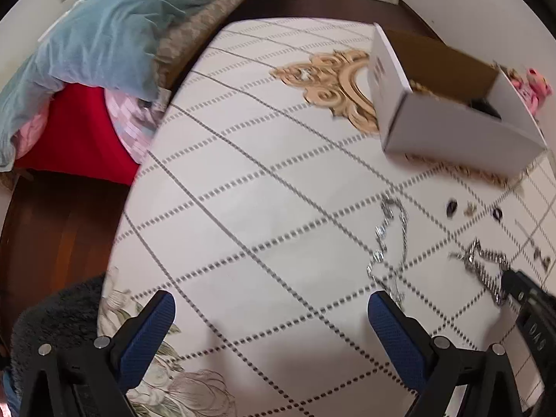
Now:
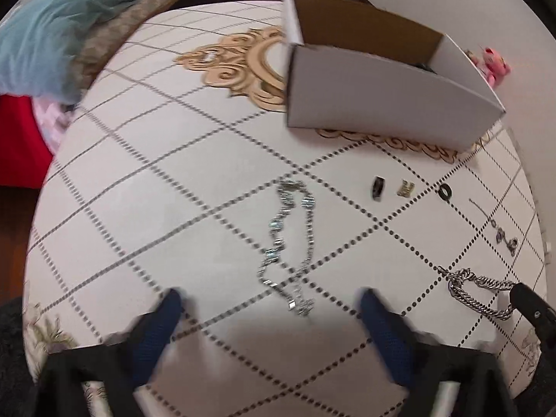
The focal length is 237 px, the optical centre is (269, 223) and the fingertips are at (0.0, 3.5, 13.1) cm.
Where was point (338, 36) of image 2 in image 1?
[420, 72]
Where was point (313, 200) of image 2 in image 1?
[407, 214]
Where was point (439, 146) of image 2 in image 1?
[494, 173]
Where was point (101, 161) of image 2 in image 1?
[211, 160]
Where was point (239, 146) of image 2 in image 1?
[348, 164]
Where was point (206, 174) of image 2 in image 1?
[323, 185]
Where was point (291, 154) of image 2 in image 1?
[388, 174]
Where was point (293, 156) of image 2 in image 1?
[390, 176]
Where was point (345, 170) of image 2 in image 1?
[428, 191]
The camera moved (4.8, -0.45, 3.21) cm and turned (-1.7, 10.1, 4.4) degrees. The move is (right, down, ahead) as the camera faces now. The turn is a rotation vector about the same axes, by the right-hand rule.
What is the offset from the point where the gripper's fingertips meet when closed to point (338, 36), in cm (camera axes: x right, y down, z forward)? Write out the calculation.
Match in image 1: (420, 72)
Lens distortion: too large to triangulate
Depth by eye ≈ 17.5 cm
Right of the camera ≈ 6.9 cm
Down from the camera ≈ -18.8 cm
Offset = (right, down, depth) − fingertips = (6.9, -18.8, 17.5) − (0.0, 3.5, 13.1) = (6.9, -22.3, 4.4) cm
Between the fingers? no
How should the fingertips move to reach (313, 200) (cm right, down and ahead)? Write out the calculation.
Match in image 1: (407, 214)
Lens distortion: too large to triangulate
Depth by eye ≈ 14.5 cm
Right of the camera = (x − centre x) × depth ÷ focal length = (313 − 269) × 14.5 ÷ 237 = 2.7 cm
Down from the camera = (y − centre y) × depth ÷ focal length = (200 − 223) × 14.5 ÷ 237 = -1.4 cm
Offset = (right, down, depth) − fingertips = (2.7, -1.4, 14.5) − (0.0, 3.5, 13.1) = (2.7, -4.9, 1.4) cm
Between the fingers? no
